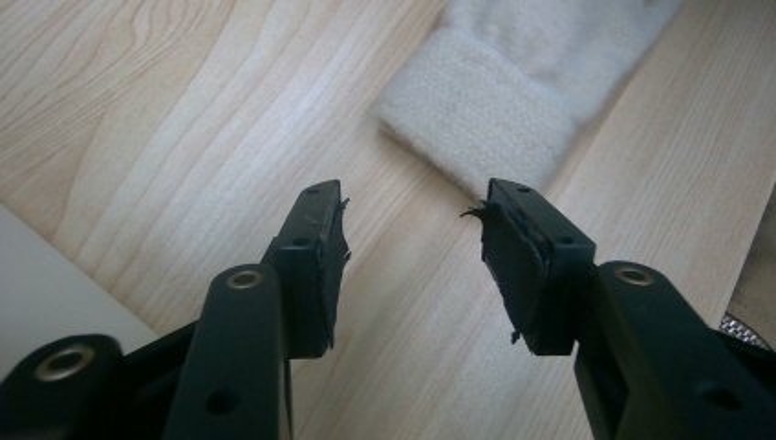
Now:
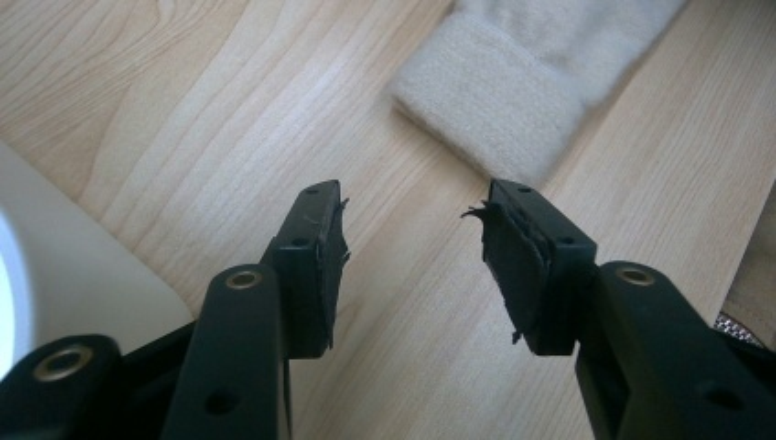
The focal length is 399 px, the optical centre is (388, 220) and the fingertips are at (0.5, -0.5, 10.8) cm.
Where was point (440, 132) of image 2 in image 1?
[427, 156]
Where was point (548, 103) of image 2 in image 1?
[538, 122]
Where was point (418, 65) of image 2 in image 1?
[403, 85]
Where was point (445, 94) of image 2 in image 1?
[432, 116]
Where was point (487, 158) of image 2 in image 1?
[477, 182]
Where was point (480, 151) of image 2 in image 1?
[469, 175]
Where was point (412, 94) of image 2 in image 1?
[398, 116]
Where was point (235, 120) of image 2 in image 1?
[215, 146]
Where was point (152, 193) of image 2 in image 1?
[131, 227]
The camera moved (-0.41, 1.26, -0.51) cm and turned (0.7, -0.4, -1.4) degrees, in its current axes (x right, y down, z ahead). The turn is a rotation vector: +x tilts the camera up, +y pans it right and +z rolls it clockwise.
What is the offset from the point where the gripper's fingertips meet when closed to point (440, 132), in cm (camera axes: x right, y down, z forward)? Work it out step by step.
In image 1: (427, 156)
Lens distortion: small
Without the rotation = (427, 156) rotated by (-0.7, 0.4, 1.4) degrees = (431, 162)
Shift in y = 162 - 132 = 30 px
Pixels from centre = 162 - 220 = -58 px
Depth = (focal length * move down - pixels from centre * move ahead) / shift = (399 * 1.26 - (-58) * (-0.51)) / 30 = (502.74 - 29.58) / 30 = 473.16 / 30 = 15.8 cm
Right of the camera = (x - centre x) * depth / focal length = (440 - 388) * 15.8 / 399 = 2.1 cm
Down from the camera = (y - centre y) * depth / focal length = (132 - 220) * 15.8 / 399 = -3.5 cm
Offset = (right, down, depth) - fingertips = (2.1, -3.5, 15.8) - (0.5, -0.5, 10.8) = (1.6, -3.0, 5.0) cm
Between the fingers? no
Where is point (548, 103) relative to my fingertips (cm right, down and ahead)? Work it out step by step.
In image 1: (538, 122)
Lens distortion: small
Without the rotation = (538, 122) rotated by (-0.7, 0.4, 1.4) degrees = (543, 131)
Shift in y = 131 - 103 = 28 px
Pixels from centre = 131 - 220 = -89 px
Depth = (focal length * move down - pixels from centre * move ahead) / shift = (399 * 1.26 - (-89) * (-0.51)) / 28 = (502.74 - 45.39) / 28 = 457.35 / 28 = 16.3 cm
Right of the camera = (x - centre x) * depth / focal length = (548 - 388) * 16.3 / 399 = 6.5 cm
Down from the camera = (y - centre y) * depth / focal length = (103 - 220) * 16.3 / 399 = -4.8 cm
Offset = (right, down, depth) - fingertips = (6.5, -4.8, 16.3) - (0.5, -0.5, 10.8) = (6.0, -4.3, 5.5) cm
Between the fingers? no
